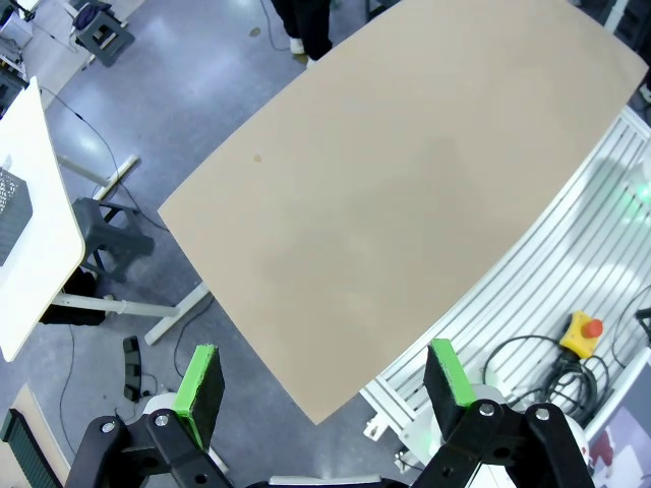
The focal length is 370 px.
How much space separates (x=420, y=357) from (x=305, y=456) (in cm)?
106.0

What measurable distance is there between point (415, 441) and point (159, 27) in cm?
299.6

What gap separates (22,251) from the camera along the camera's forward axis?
0.935 meters

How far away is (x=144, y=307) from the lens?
4.865 feet

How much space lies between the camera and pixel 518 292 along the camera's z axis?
2.382 ft

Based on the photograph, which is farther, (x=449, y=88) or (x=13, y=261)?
(x=13, y=261)

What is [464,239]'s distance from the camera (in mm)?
643

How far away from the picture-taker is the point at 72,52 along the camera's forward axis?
2.309m

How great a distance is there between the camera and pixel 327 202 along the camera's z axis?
720mm

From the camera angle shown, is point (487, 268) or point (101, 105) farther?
point (101, 105)

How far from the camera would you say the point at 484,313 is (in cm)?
73.5

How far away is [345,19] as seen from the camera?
1902 mm

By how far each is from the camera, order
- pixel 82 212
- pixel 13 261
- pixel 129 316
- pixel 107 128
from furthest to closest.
pixel 107 128 > pixel 129 316 > pixel 82 212 > pixel 13 261

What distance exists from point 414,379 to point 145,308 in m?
1.235

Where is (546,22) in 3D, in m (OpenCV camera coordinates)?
(0.571, -0.583, 0.690)

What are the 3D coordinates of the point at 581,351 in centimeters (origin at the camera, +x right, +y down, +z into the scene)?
(52.8, 20.6, 60.8)

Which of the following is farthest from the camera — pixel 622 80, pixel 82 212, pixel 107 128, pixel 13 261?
pixel 107 128

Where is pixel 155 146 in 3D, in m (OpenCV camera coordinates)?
(-1.009, -0.623, 2.000)

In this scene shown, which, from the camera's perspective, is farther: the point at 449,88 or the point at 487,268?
the point at 449,88

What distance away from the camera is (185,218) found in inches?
31.23

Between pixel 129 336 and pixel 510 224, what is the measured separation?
1923mm

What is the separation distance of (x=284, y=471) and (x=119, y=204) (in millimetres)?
1635

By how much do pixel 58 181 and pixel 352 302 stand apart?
99.2cm
